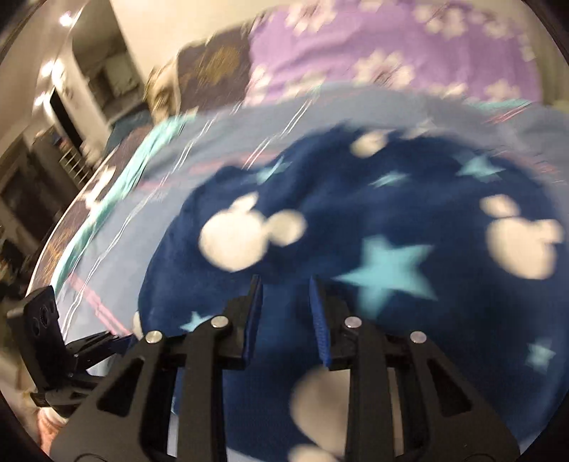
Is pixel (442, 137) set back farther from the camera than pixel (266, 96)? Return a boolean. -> false
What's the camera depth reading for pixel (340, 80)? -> around 0.706 metres
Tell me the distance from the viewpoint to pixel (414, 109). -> around 0.377 metres
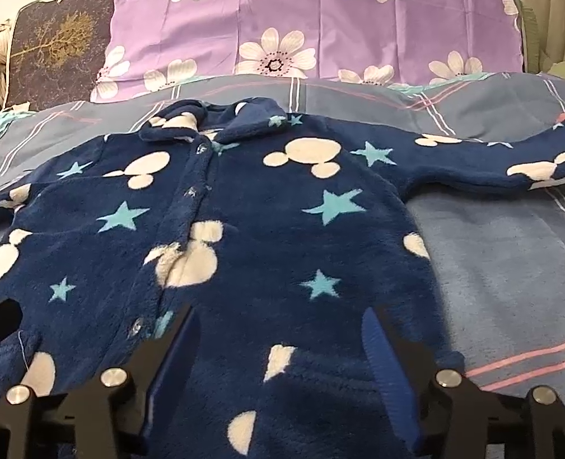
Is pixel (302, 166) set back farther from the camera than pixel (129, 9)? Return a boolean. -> false
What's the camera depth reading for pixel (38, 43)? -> around 0.931 metres
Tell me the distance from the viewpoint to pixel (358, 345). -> around 0.188 metres
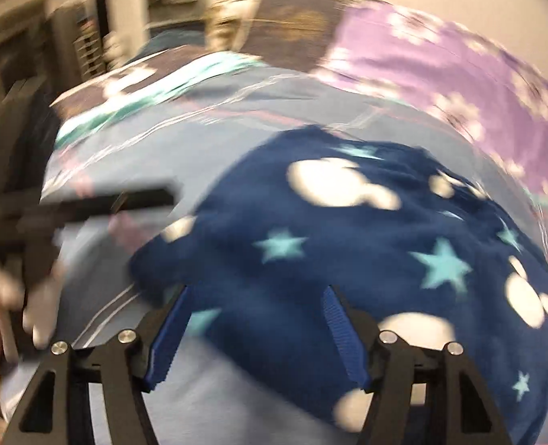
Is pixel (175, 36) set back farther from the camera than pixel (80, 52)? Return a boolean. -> false
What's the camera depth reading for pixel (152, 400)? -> around 0.127 metres
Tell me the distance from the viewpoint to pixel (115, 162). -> around 0.364 metres
